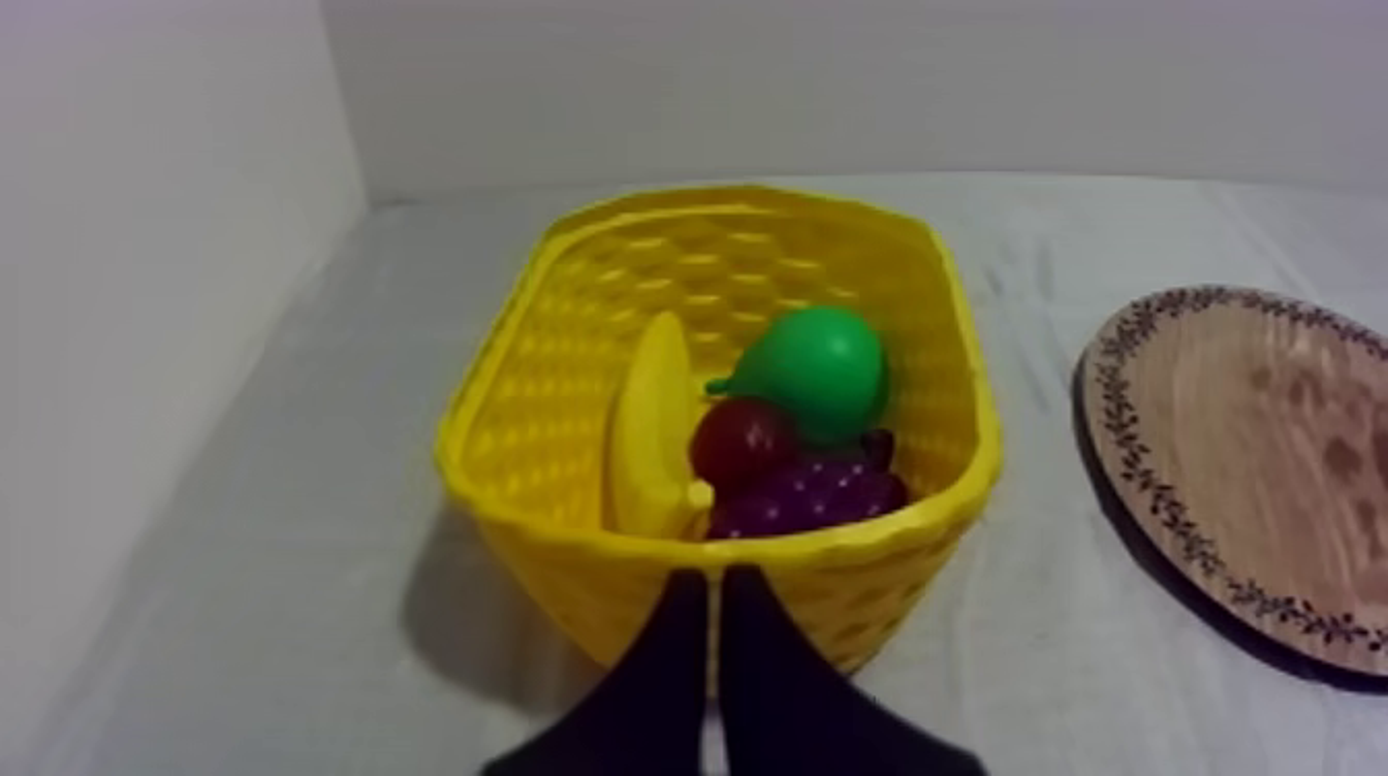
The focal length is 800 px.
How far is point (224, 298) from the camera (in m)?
0.475
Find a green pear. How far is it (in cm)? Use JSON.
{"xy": [821, 368], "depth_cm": 36.0}
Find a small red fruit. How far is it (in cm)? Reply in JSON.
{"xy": [740, 442], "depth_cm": 35.0}
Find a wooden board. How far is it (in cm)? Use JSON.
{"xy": [1260, 465], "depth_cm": 34.1}
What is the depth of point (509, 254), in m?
0.589
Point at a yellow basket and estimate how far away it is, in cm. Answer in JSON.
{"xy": [934, 289], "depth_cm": 33.3}
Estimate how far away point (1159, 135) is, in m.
0.606
